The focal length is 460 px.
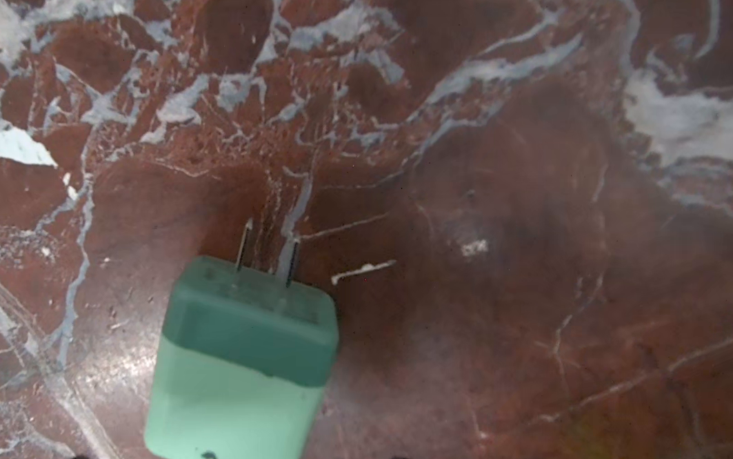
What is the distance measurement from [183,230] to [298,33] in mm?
58

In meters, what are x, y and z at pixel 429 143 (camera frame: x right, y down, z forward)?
(0.014, -0.020, 0.127)

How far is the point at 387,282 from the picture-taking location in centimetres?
13.5

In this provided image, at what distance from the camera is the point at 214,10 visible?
11.1 centimetres

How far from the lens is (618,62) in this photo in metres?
0.129

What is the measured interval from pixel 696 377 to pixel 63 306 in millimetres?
175

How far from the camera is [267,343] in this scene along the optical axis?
0.351 feet

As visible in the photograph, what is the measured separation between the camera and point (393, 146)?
0.126 m

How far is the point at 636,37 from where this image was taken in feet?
0.421

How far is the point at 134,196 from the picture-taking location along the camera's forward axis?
11.9 cm

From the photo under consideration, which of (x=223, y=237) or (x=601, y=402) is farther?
(x=601, y=402)

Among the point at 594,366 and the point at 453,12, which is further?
the point at 594,366

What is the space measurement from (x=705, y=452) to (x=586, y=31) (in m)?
0.111

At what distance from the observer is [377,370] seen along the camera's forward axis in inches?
5.56

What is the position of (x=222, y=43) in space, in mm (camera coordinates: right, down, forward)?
(-37, -45, 113)

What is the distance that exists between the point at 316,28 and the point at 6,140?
0.298 feet

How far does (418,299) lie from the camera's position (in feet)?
0.451

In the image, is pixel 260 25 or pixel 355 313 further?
pixel 355 313

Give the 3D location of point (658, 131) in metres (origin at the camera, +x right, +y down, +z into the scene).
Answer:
(0.066, -0.022, 0.135)

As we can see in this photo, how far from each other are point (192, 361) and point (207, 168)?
4.8 centimetres
